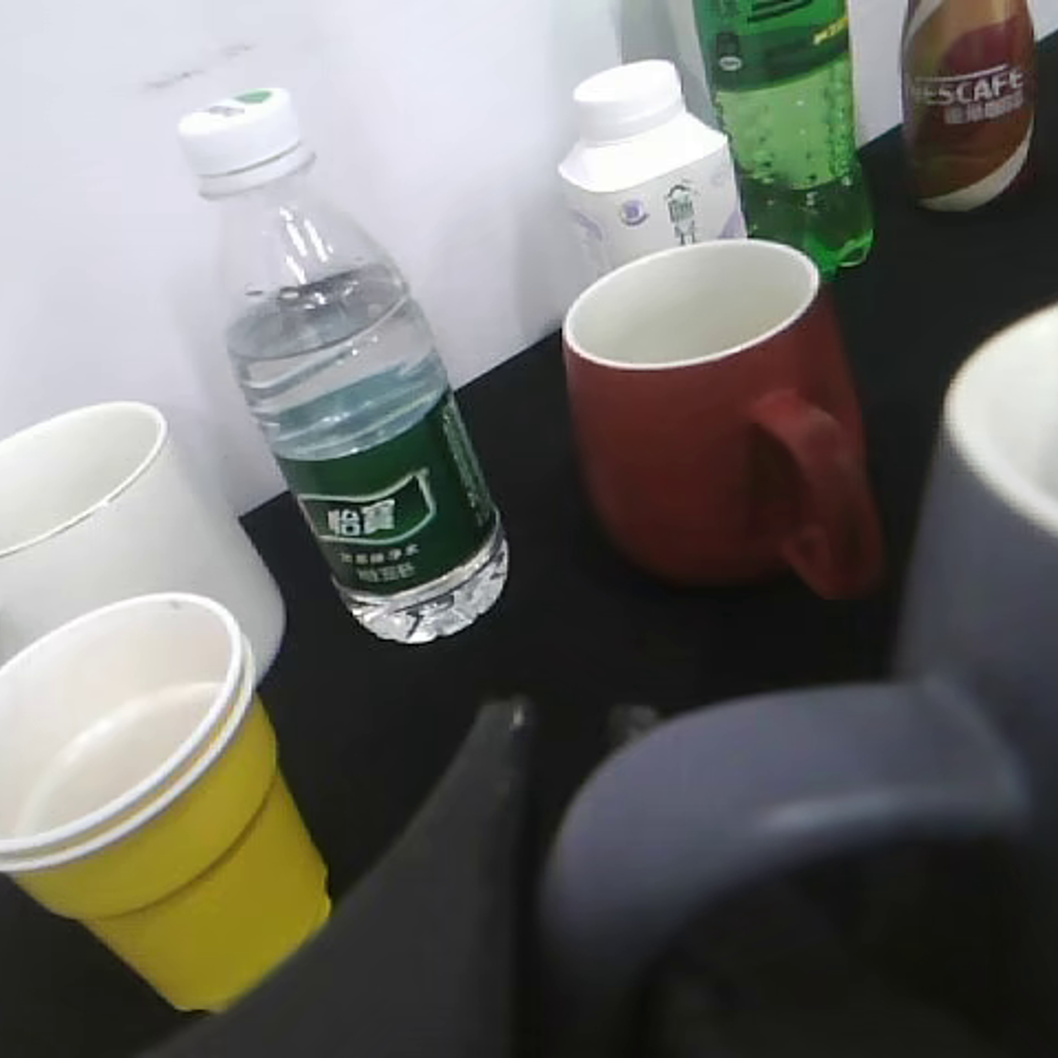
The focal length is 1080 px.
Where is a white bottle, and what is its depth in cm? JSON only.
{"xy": [653, 168], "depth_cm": 38.6}
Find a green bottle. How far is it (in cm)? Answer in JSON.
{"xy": [785, 111], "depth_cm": 44.4}
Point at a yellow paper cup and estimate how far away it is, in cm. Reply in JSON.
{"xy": [137, 851], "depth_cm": 21.3}
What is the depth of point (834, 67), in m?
0.44
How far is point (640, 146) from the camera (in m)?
0.39
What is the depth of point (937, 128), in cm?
50.0
